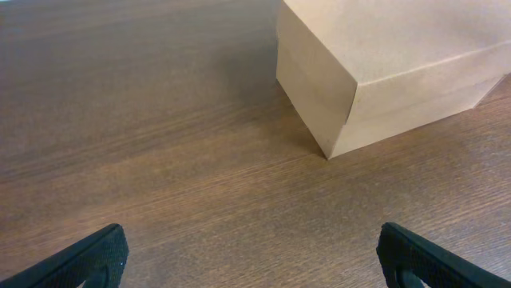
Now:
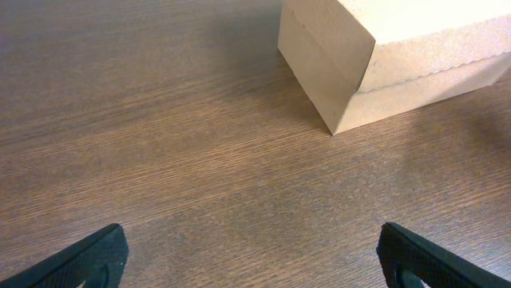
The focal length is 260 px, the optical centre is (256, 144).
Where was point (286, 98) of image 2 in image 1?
[284, 125]
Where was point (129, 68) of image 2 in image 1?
[141, 101]
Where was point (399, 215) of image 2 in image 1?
hidden
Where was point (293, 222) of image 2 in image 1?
[293, 241]
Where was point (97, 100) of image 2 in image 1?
[113, 131]
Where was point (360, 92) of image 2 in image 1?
[349, 123]
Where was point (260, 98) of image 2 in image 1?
[261, 126]
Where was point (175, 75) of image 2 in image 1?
[183, 106]
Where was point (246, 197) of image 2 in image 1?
[250, 219]
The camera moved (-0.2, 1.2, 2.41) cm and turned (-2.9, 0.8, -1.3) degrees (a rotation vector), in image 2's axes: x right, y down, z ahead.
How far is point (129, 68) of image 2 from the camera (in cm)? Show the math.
In image 1: (141, 101)
Lens distortion: small
Corrected for the turn = (141, 101) rotated by (2.9, -0.8, 1.3) degrees = (137, 84)
Parallax in y = 84 - 68 = 16 px
Pixels from centre = 84 - 144 = -60 px
Depth = (focal length · move down - pixels from centre · move ahead) / parallax = (260 · 1.2 - (-60) · 2.41) / 16 = (312 - (-144.6)) / 16 = 456.6 / 16 = 28.5 cm
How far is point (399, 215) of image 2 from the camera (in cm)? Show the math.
In image 1: hidden, so can't triangulate
Depth ≈ 20.1 cm
